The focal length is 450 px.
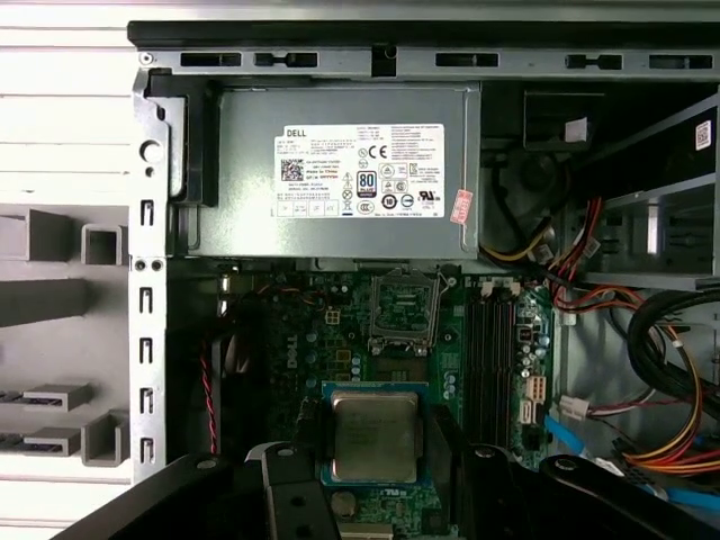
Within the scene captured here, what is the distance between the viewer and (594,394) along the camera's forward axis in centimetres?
36.1

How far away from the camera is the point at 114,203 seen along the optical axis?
1.208 feet

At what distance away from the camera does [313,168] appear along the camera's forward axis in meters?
0.205

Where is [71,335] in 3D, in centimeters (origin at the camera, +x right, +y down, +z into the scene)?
(-23.7, 4.7, 36.5)

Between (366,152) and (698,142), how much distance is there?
16.5 centimetres

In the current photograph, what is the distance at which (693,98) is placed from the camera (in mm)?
215

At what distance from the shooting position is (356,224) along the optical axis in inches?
8.08

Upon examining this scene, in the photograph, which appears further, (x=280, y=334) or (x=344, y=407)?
(x=280, y=334)

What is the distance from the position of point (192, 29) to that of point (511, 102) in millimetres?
151

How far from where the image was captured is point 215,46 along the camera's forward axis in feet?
0.637

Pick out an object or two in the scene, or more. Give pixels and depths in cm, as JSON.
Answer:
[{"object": "cpu", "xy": [374, 437], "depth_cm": 15.5}, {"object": "green motherboard", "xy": [450, 372], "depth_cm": 34.6}, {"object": "open socket", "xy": [404, 309], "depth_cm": 34.6}]

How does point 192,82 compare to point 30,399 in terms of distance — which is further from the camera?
point 30,399

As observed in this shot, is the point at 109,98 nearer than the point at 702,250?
No

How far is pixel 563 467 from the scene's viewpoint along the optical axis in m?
0.108

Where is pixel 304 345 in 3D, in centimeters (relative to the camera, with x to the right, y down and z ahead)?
(-4.2, 5.3, 35.0)

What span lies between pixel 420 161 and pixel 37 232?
0.982 ft

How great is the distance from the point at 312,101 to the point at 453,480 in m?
0.166

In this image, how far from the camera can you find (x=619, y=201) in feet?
0.943
